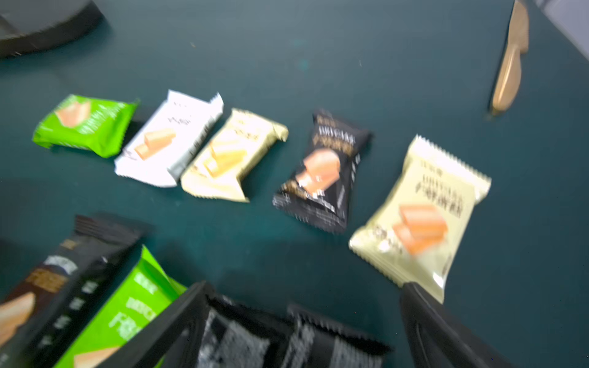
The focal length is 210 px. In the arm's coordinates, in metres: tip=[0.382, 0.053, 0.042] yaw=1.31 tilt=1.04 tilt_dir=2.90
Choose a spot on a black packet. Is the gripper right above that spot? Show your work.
Black packet: at (286, 340)
Where the gripper would land: (299, 304)
Gap right in the image ≈ -0.006 m
Gap up in the image ≈ -0.016 m
Image right, in the arm's axes = (cos(yaw), sin(yaw)) = (cos(1.31), sin(1.31)) = (0.258, 0.966)
Image up, in the arm's axes = (-sin(yaw), cos(yaw)) = (-0.966, 0.258)
Move = gap right · image right + gap up · image up = -0.006 · (0.258, 0.966) + (-0.016) · (-0.966, 0.258) = (0.014, -0.010) m
Target = tip + move = (0.382, 0.053) + (0.014, -0.010) = (0.396, 0.043) m
Length of the move = √(0.014² + (-0.010)²) = 0.017 m
Lined up (within 0.02 m)? 0.017 < 0.02, so yes
